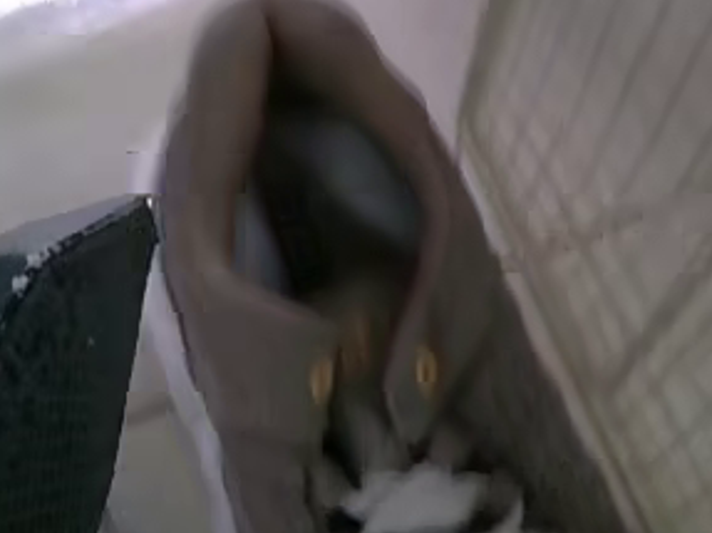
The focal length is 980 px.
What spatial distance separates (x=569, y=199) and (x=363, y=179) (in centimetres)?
10.9

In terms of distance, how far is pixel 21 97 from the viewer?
11.87 inches

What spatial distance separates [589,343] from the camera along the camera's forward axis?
0.28 metres

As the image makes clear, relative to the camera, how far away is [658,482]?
262 mm

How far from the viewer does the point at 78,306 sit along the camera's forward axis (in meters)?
0.08

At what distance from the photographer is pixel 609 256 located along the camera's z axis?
28.8 cm

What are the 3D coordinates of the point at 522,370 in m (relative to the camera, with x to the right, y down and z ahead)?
(0.035, 0.021, 0.207)

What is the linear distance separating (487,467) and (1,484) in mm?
142

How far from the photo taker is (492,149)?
0.30m

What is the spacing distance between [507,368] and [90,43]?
185mm

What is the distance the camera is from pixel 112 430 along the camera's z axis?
9.0 centimetres

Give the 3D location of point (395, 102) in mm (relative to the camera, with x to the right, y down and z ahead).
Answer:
(8, -35, 204)

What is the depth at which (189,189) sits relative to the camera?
20.1 cm

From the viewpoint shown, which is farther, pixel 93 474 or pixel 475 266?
pixel 475 266

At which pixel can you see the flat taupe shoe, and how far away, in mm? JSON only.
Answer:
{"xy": [333, 375], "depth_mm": 191}

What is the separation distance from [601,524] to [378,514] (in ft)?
0.16

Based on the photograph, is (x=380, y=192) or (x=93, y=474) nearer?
(x=93, y=474)
